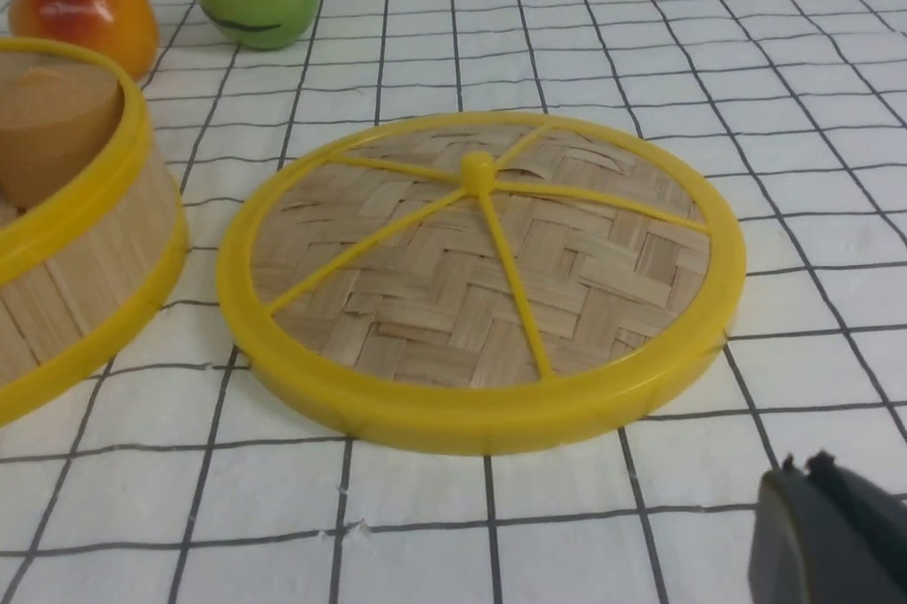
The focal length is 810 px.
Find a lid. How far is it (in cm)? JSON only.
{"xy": [481, 268], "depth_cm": 30.7}
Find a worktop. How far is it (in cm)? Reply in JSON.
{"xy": [885, 177], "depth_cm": 40.3}
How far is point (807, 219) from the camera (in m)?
0.379
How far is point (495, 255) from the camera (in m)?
0.311
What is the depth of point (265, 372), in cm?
29.7
